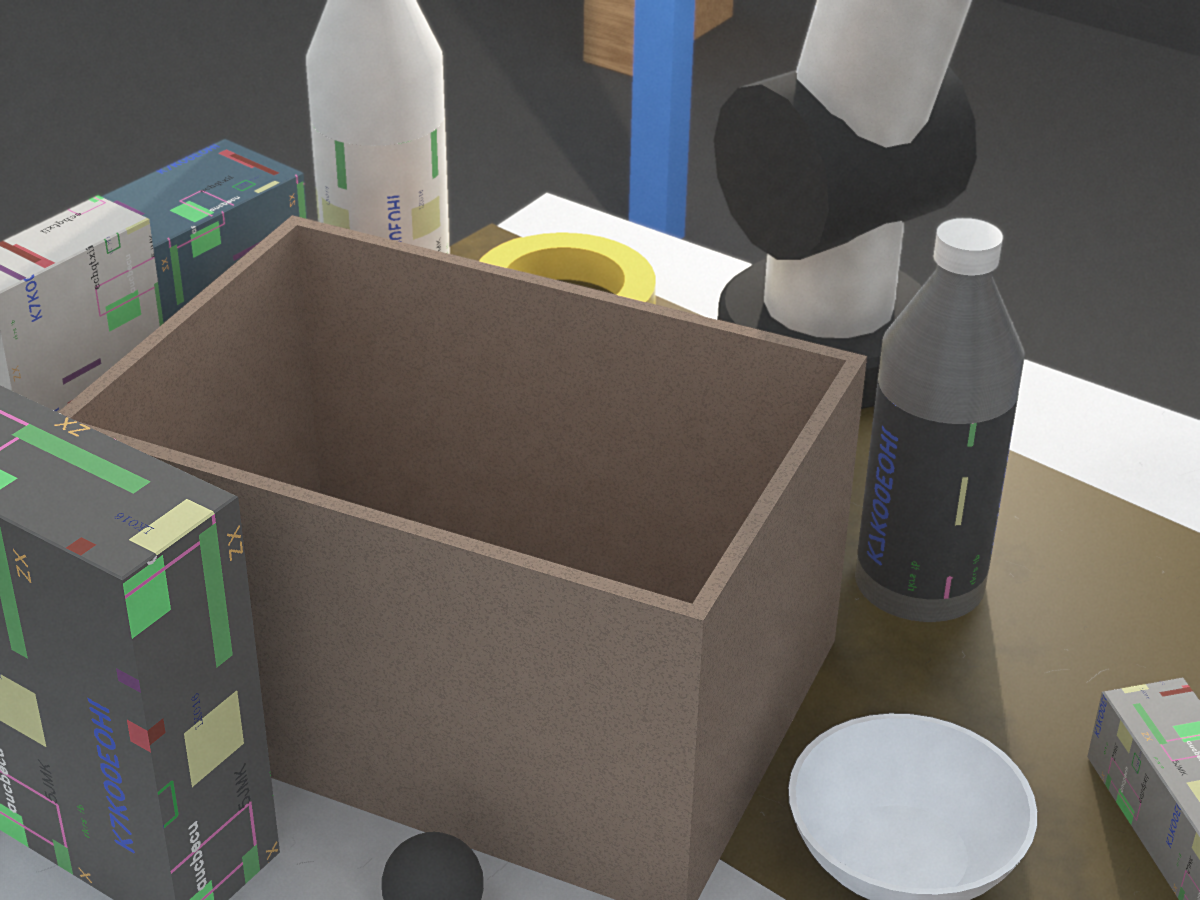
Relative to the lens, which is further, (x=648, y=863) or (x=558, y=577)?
(x=648, y=863)

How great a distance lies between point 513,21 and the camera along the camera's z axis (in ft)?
11.066

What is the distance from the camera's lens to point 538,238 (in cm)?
125.4

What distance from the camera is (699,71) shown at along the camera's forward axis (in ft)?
10.568

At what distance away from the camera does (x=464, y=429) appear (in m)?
0.996

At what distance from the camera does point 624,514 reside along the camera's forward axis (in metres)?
0.982

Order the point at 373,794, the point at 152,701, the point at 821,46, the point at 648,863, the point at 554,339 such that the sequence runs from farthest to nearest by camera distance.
the point at 821,46 > the point at 554,339 > the point at 373,794 > the point at 648,863 > the point at 152,701

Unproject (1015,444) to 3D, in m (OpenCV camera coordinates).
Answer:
(0.238, -0.003, 1.119)

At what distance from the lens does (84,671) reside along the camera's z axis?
752 millimetres

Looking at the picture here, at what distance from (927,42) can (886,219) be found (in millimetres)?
116

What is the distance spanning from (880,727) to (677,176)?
1.875 meters

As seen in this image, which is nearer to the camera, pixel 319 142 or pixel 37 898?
pixel 37 898

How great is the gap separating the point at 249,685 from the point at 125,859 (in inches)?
3.68

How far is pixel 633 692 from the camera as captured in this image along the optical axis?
76.7 cm

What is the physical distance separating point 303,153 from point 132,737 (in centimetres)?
229.5

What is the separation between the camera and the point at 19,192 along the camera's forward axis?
2853 mm

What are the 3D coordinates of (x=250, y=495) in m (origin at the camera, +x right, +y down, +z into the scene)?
(-0.143, 0.019, 0.798)

